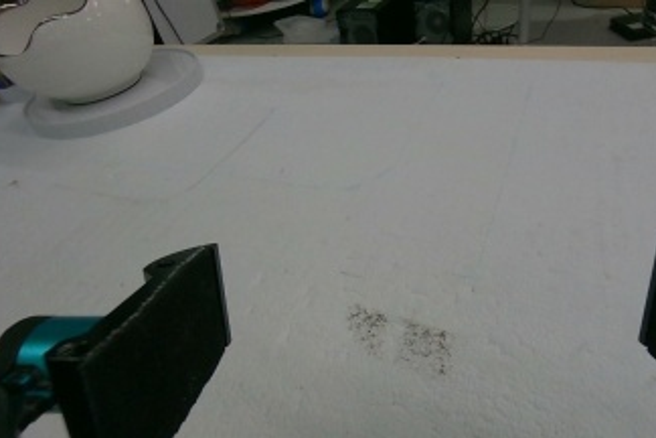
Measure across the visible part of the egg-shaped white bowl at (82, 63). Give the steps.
Real size ≈ 12.3 cm
Edges: (14, 84), (150, 26)
Apparent size = √((150 - 14)² + (84 - 26)²) = 148 px
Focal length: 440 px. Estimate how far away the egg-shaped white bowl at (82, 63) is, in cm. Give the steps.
Depth = focal length × real size / apparent size = 440 × 12.3 / 148 = 36.6 cm
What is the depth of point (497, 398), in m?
0.170
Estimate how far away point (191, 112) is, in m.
0.394
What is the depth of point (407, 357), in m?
0.188
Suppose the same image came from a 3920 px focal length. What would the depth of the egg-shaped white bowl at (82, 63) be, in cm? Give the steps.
Depth = focal length × real size / apparent size = 3920 × 12.3 / 148 = 325.8 cm
